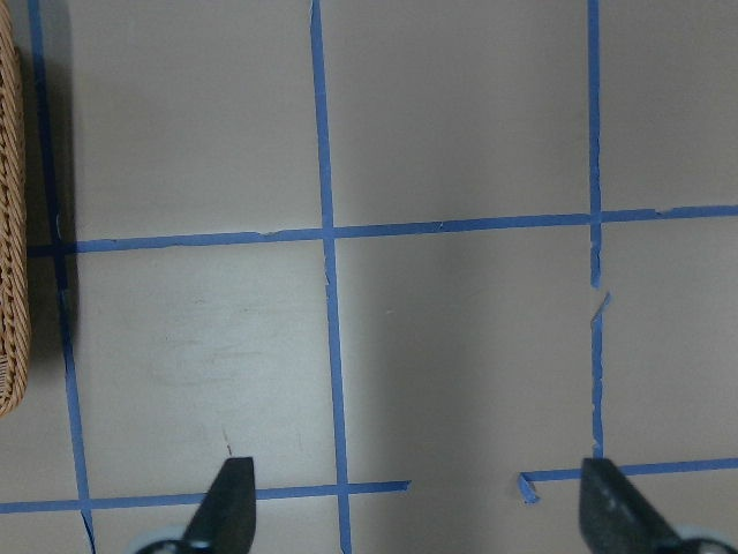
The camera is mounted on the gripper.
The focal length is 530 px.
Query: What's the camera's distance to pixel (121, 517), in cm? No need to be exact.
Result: 50 centimetres
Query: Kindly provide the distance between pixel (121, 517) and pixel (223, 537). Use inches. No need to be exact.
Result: 18 inches
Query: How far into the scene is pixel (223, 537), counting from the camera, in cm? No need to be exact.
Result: 12 centimetres
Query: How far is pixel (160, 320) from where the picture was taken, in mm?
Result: 483 millimetres
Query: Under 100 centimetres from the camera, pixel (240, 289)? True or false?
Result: True
